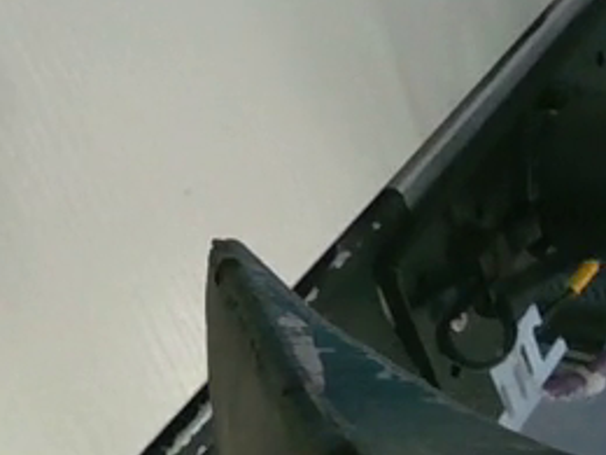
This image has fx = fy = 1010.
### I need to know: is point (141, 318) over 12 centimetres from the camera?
Yes.

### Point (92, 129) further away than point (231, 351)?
Yes.

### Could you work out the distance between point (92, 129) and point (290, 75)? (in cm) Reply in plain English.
Just about 7.8 centimetres.

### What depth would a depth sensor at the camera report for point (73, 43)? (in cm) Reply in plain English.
The depth is 25.1 centimetres.

